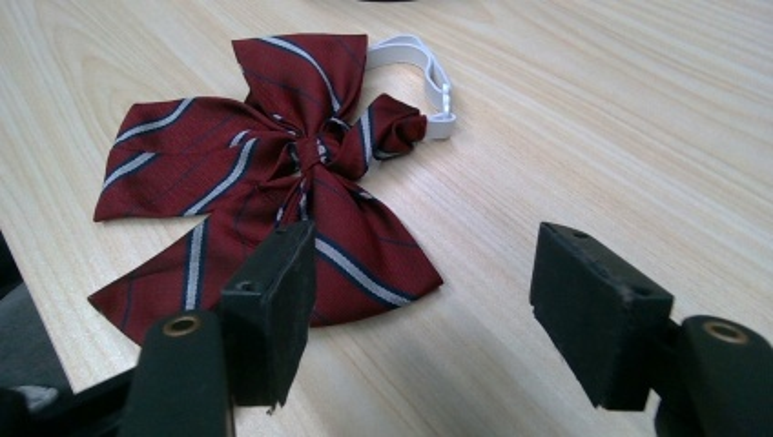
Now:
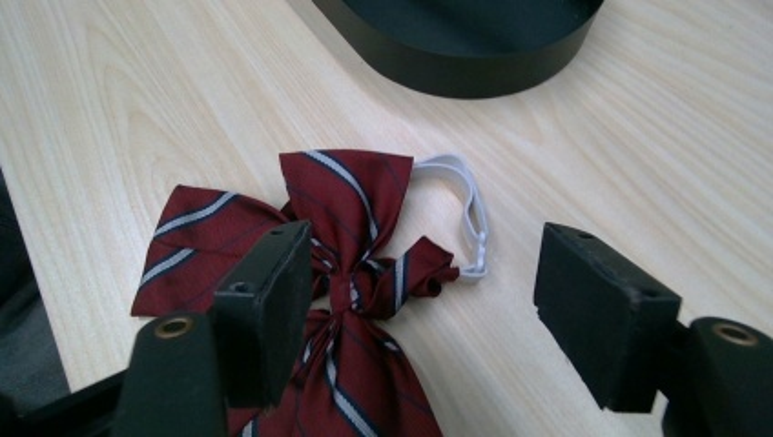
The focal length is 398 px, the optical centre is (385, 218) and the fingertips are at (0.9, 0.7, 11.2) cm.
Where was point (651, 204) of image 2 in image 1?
[608, 53]
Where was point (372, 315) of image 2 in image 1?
[342, 167]
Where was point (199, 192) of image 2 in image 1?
[158, 105]
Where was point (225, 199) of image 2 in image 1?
[185, 104]
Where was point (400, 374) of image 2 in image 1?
[377, 218]
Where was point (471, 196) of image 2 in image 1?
[430, 63]
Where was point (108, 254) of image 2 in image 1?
[65, 171]
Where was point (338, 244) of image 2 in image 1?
[301, 114]
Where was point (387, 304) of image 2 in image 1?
[357, 153]
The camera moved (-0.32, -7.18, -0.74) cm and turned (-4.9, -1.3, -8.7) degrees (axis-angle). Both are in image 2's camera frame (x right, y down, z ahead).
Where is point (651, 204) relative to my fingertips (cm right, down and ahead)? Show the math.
Match in image 1: (608, 53)
Lens distortion: small
With the camera's turn undone = (608, 53) rotated by (4.9, 1.3, 8.7) degrees = (655, 48)
Shift in y = 48 - 204 = -156 px
Pixels from centre = 48 - 218 = -170 px
Depth = (focal length * move down - pixels from centre * move ahead) / shift = (398 * (-7.18) - (-170) * (-0.74)) / (-156) = (-2857.64 - 125.8) / (-156) = -2983.44 / (-156) = 19.1 cm
Right of the camera ≈ 12.9 cm
Down from the camera ≈ -0.7 cm
From the fingertips = (right, down, depth) - fingertips = (12.9, -0.7, 19.1) - (0.9, 0.7, 11.2) = (12.0, -1.4, 7.9) cm
Between the fingers? no
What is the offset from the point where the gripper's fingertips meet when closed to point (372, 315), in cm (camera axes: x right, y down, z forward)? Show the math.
Match in image 1: (342, 167)
Lens distortion: small
With the camera's turn undone = (342, 167) rotated by (4.9, 1.3, 8.7) degrees = (361, 127)
Shift in y = 127 - 315 = -188 px
Pixels from centre = 127 - 218 = -91 px
Depth = (focal length * move down - pixels from centre * move ahead) / shift = (398 * (-7.18) - (-91) * (-0.74)) / (-188) = (-2857.64 - 67.34) / (-188) = -2924.98 / (-188) = 15.6 cm
Right of the camera = (x - centre x) * depth / focal length = (372 - 385) * 15.6 / 398 = -0.5 cm
Down from the camera = (y - centre y) * depth / focal length = (315 - 218) * 15.6 / 398 = 3.8 cm
From the fingertips = (right, down, depth) - fingertips = (-0.5, 3.8, 15.6) - (0.9, 0.7, 11.2) = (-1.4, 3.1, 4.4) cm
Between the fingers? no
